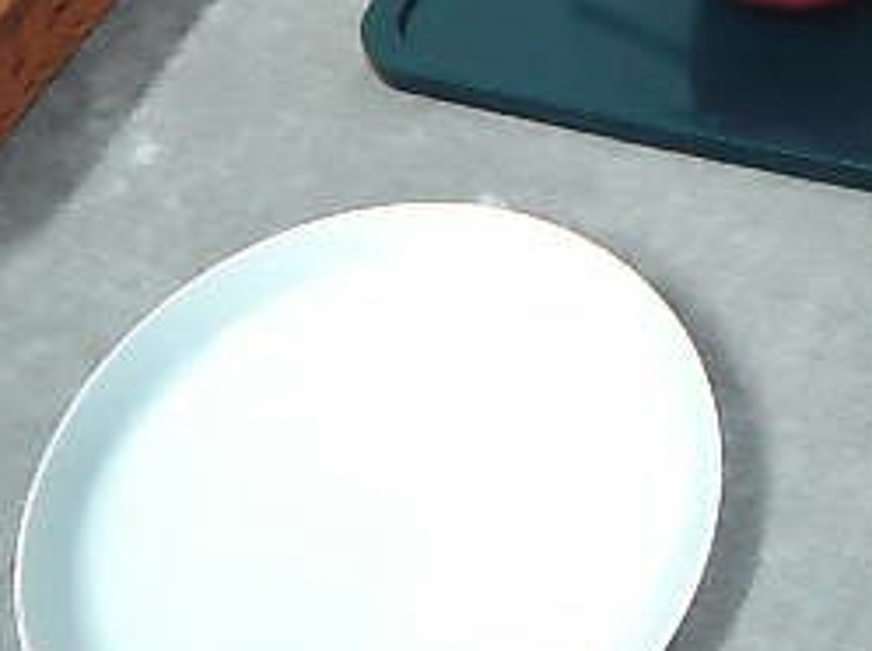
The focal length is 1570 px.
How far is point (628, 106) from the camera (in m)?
0.463
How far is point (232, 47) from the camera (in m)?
0.530
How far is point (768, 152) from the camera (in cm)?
44.4
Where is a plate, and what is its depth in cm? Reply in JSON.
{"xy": [376, 505], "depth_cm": 41.1}
